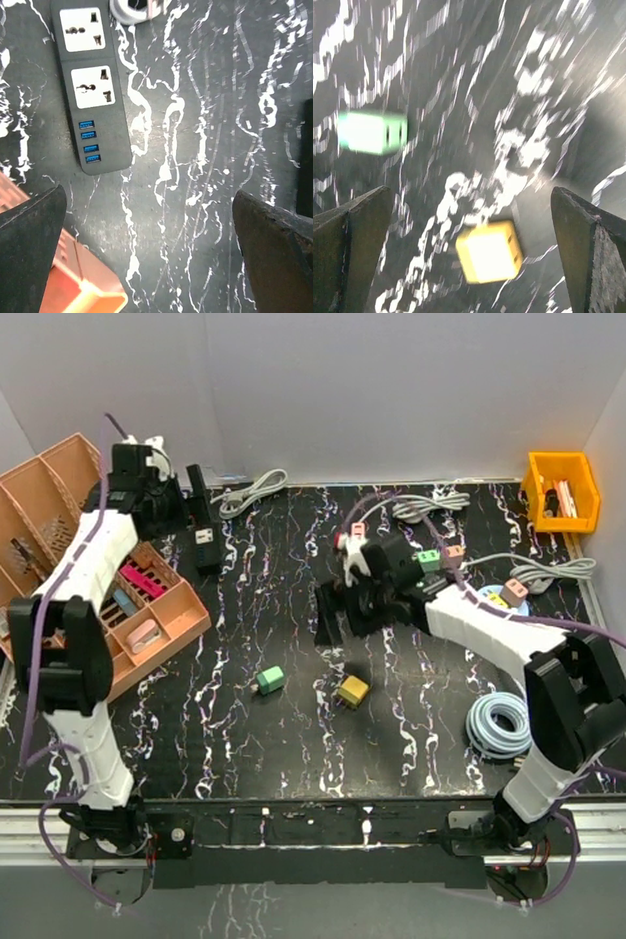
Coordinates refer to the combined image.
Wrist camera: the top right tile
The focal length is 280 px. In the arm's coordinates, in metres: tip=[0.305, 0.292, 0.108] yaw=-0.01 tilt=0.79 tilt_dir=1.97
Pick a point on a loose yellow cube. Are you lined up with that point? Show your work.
Loose yellow cube: pixel (489, 251)
Going straight down, the gripper lands at: (515, 164)
Error right in the image ≈ -0.015 m
Error up in the image ≈ -0.069 m
Image right, in the arm's axes = (cos(yaw), sin(yaw)) = (cos(-0.01), sin(-0.01)) = (1.000, -0.010)
Image up, in the arm's axes = (-sin(yaw), cos(yaw)) = (0.010, 1.000)
Move = error right × image right + error up × image up = -0.015 × (1.000, -0.010) + (-0.069) × (0.010, 1.000) = (-0.016, -0.069) m
Goal = tip + move = (0.305, 0.292) + (-0.016, -0.069) = (0.289, 0.223) m
Distance to move = √((-0.016)² + (-0.069)²) = 0.071 m
Lined up (within 0.02 m)? 0.071 ≥ 0.02, so no
